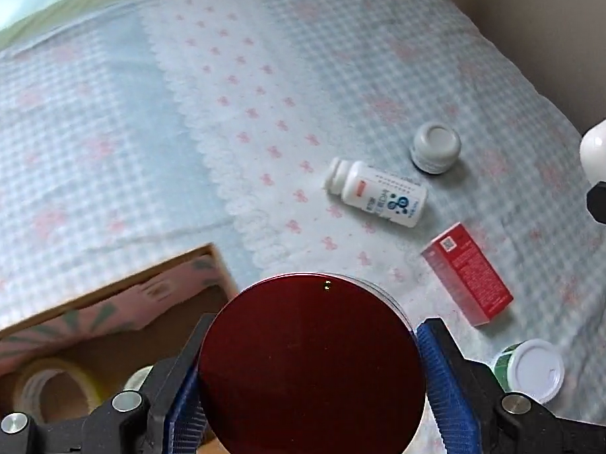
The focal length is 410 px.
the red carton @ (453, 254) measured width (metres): 0.053
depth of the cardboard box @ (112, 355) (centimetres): 34.5
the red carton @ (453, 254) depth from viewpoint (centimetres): 40.5
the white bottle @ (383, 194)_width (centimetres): 4.5
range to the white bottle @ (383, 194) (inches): 16.4
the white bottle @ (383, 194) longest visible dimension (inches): 4.2
